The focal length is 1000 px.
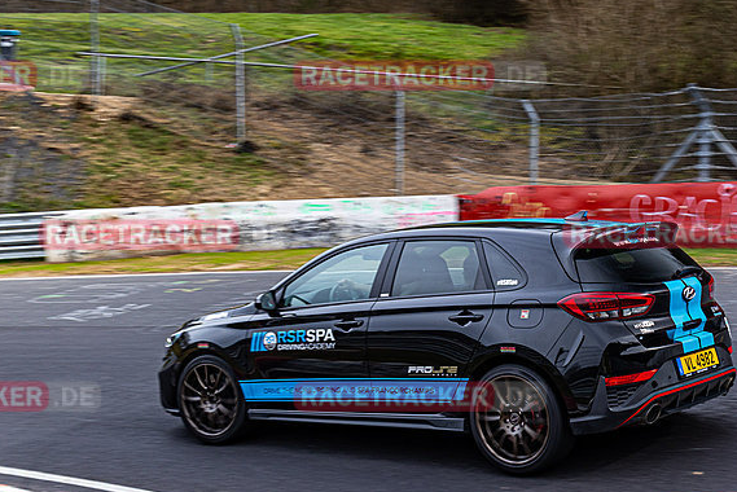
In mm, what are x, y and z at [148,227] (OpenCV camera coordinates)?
(-4427, -375, 20343)

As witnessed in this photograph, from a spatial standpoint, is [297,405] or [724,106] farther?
[724,106]

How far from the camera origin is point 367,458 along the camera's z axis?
6.94 metres

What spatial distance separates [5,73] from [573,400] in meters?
25.1

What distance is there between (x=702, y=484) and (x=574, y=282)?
141cm

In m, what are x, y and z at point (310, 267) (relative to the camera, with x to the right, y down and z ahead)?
(-0.43, 0.16, 7.43)

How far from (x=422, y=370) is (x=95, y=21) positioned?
71.3 feet

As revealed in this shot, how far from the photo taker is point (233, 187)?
24.3m

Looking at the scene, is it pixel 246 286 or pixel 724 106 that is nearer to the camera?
pixel 246 286

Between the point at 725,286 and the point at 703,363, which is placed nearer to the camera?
the point at 703,363

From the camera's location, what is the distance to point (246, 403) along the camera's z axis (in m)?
7.52

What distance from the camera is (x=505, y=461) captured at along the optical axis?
20.4 feet

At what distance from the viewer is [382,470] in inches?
261

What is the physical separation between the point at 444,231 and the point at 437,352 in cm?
88

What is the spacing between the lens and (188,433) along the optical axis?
26.2ft

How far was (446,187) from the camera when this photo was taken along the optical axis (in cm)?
2167

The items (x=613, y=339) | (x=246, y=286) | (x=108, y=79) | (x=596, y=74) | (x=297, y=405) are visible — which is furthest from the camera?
(x=108, y=79)

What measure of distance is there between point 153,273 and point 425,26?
912 inches

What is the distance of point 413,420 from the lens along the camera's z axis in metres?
6.70

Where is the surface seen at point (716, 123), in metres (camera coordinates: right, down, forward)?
(6.55, -2.30, 18.44)

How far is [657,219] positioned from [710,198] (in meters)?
0.93

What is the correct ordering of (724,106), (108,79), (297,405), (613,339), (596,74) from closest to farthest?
(613,339), (297,405), (724,106), (596,74), (108,79)

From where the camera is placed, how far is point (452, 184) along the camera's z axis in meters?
21.7
